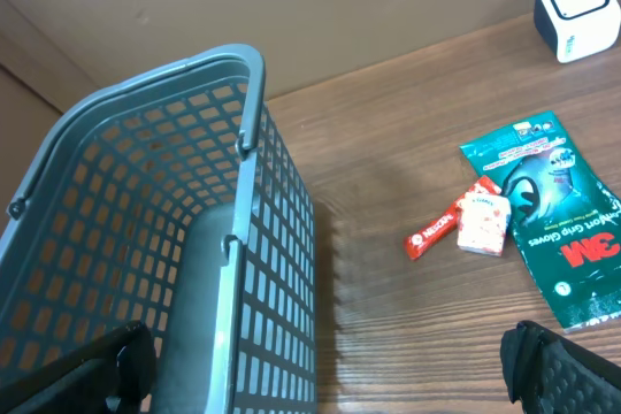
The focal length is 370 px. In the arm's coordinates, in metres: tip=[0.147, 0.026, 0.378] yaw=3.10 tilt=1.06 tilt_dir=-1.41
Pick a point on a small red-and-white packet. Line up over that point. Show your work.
Small red-and-white packet: pixel (485, 216)
Spot straight below the gripper: below the image
Offset right in the image ≈ 0.081 m
Offset up in the image ≈ 0.226 m
Image right, in the arm's axes = (cos(yaw), sin(yaw)) = (cos(3.10), sin(3.10)) = (-0.999, 0.042)
Image up, in the arm's axes = (-sin(yaw), cos(yaw)) = (-0.042, -0.999)
Move = offset right × image right + offset up × image up = 0.081 × (-0.999, 0.042) + 0.226 × (-0.042, -0.999) = (-0.090, -0.222) m
Goal = tip + move = (0.147, 0.026) + (-0.090, -0.222) = (0.057, -0.196) m
Length of the move = √((-0.090)² + (-0.222)²) = 0.240 m
Lined up already (within 0.02 m)? 0.240 ≥ 0.02, so no
